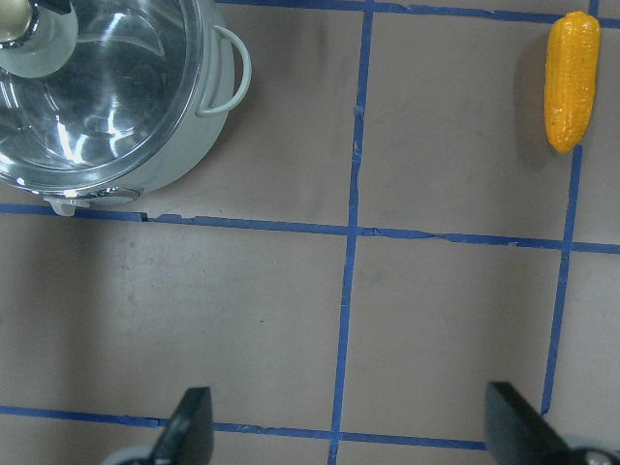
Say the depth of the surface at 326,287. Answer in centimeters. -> About 50.2 centimeters
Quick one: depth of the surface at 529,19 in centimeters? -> About 47.0 centimeters
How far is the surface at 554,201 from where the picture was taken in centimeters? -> About 48.8 centimeters
